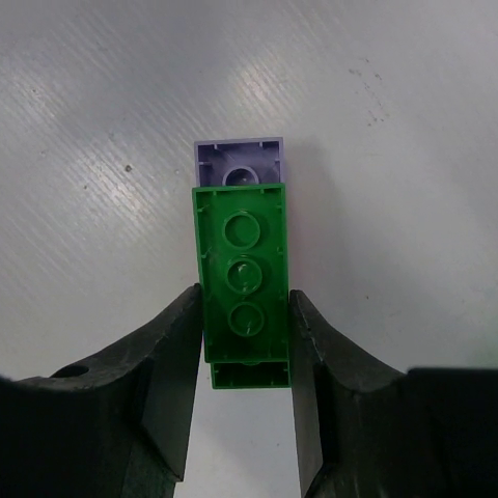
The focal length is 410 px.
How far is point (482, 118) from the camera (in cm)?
17.0
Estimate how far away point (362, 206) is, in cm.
18.0
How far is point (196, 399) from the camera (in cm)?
20.1
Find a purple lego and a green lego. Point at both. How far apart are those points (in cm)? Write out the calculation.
Purple lego: pixel (244, 161), depth: about 14.2 cm
Green lego: pixel (239, 220), depth: about 13.3 cm
Gap across the image: about 2.1 cm
Depth gap = 14.2 - 13.3 = 0.9 cm
Distance = sqrt(gap across the image^2 + depth gap^2) = sqrt(2.1^2 + 0.9^2) = 2.3 cm
